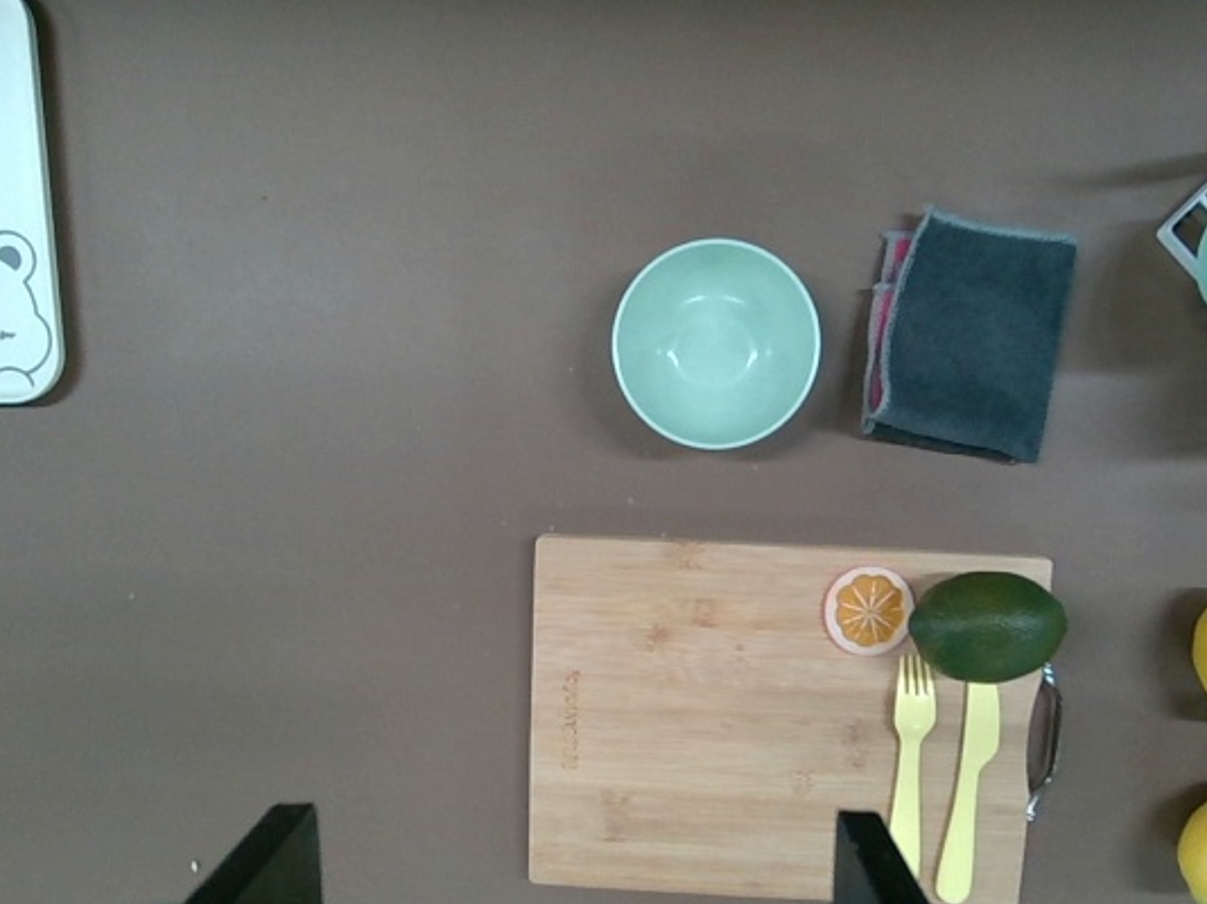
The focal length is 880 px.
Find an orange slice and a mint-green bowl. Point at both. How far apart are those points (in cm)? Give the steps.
Orange slice: pixel (871, 600), depth ≈ 55.6 cm
Mint-green bowl: pixel (715, 328), depth ≈ 54.6 cm
Difference in the image plane ≈ 19.7 cm
Depth difference = 55.6 − 54.6 = 1.0 cm
Total distance = √(difference in the image plane² + depth difference²) = √(19.7² + 1.0²) = 19.7 cm
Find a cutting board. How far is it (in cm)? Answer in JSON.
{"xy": [706, 728], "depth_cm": 57.4}
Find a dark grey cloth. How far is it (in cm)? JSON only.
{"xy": [966, 349], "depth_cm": 53.4}
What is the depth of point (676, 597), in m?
0.565
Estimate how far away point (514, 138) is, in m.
0.551
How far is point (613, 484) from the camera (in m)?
0.572
